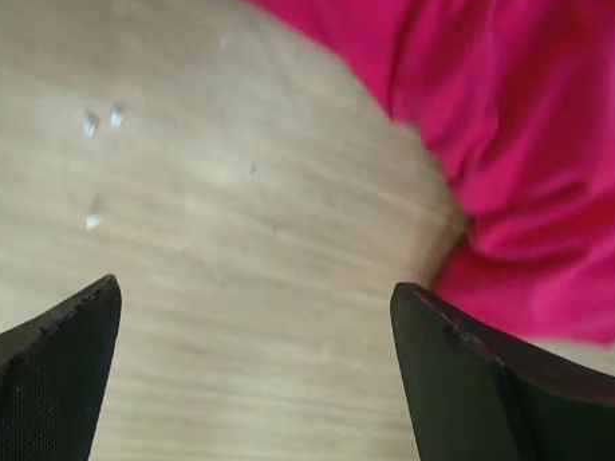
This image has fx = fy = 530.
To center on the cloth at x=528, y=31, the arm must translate right.
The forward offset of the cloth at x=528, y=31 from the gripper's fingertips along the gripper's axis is 0.12 m.
